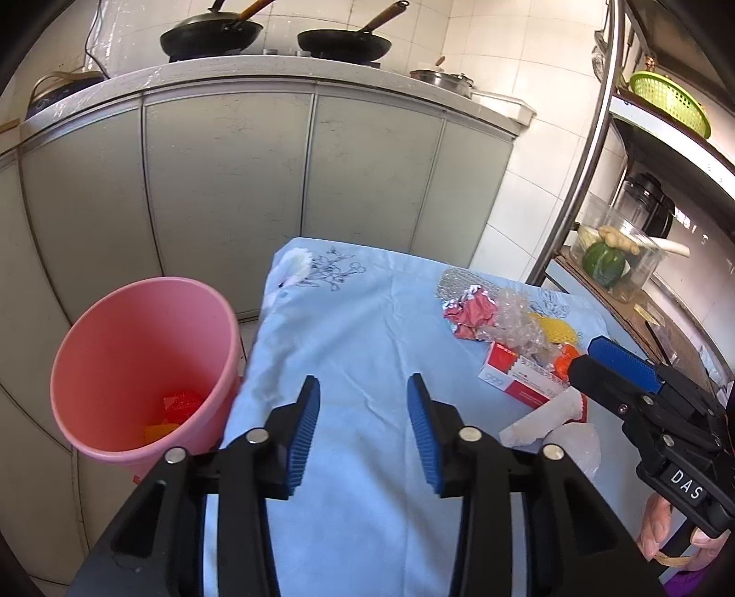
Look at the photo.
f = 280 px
How far is the spot at pixel 302,261 from me, looking through this camera? Roughly is fine. 33 cm
How far away from the viewer does the spot at pixel 480,258 sit? Roughly is fine. 115 cm
Depth check: is the spot at pixel 213,393 in front of the spot at pixel 202,250 from the camera's point of view? Return a boolean. True
Estimate the distance between the camera and the spot at pixel 549,182. Roughly is fine. 76 cm
In this picture, how far from the camera is the spot at pixel 545,405? Roughly is fine. 21 cm
What distance separates the spot at pixel 307,308 from the camera? Roughly is fine. 28 cm
Measure the straight-line distance from the spot at pixel 545,405 to the spot at pixel 202,250. Roughly is fine. 76 cm
